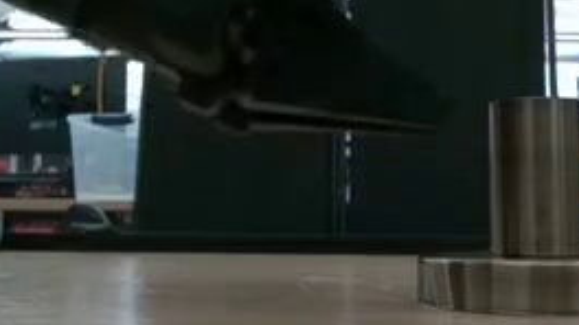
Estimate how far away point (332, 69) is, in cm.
25.4
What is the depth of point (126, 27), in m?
0.257
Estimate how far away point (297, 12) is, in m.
0.249
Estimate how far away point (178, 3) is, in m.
0.184
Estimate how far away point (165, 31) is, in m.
0.185
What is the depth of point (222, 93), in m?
0.305
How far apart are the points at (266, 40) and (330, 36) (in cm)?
3.2
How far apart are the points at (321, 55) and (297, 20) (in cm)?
1.5
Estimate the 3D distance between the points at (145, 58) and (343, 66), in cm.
7.4
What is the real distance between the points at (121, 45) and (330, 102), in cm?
8.1
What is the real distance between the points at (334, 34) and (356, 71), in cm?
1.5
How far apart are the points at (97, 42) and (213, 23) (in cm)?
10.7
